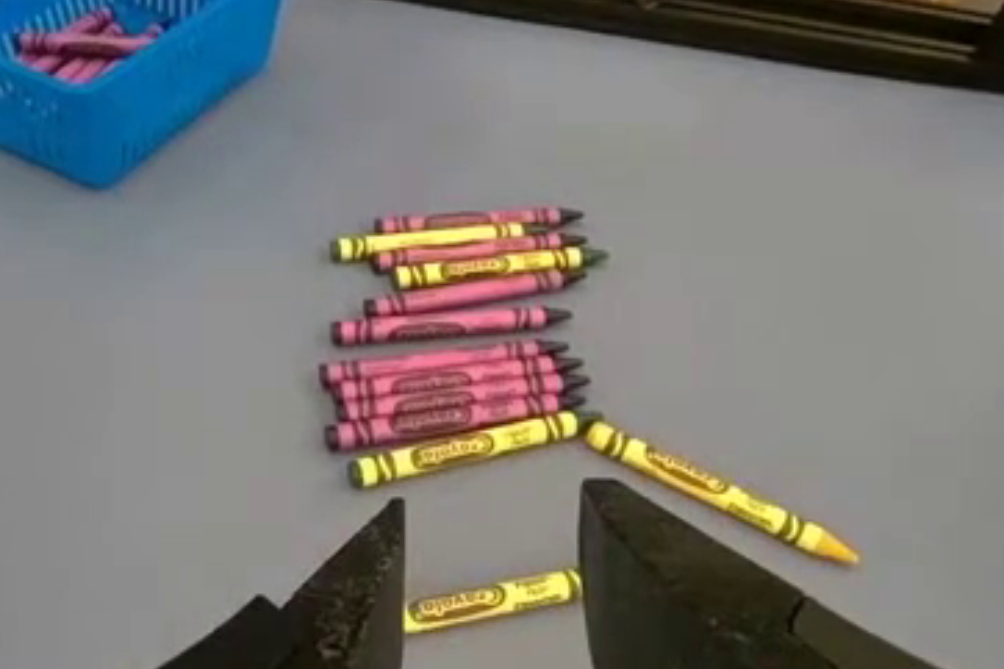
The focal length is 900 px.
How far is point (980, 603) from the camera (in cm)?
28.1
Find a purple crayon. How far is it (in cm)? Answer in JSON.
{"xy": [542, 215], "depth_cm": 37.6}
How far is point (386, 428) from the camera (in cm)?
29.3
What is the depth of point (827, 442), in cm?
31.8
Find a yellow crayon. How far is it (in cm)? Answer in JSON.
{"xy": [667, 467], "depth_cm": 29.5}
